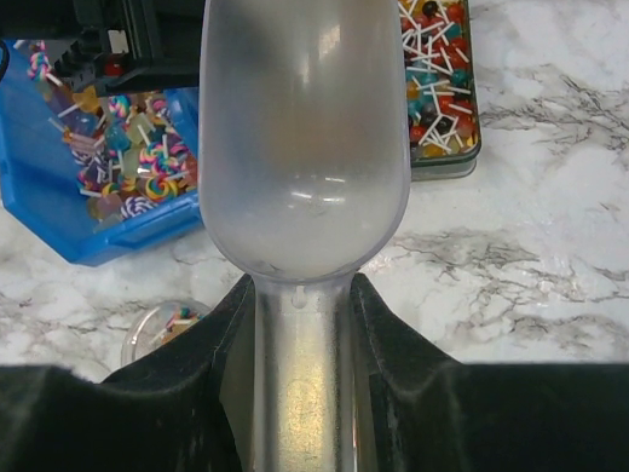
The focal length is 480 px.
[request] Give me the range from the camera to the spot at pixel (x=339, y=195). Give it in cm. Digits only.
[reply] 12.3
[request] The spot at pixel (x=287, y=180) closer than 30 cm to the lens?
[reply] yes
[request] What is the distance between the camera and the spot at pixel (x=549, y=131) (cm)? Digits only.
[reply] 37.5
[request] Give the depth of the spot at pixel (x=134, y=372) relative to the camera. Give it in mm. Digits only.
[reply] 78
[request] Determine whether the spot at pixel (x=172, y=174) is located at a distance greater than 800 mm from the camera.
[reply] no
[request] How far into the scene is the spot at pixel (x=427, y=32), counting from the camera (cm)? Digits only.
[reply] 39.4
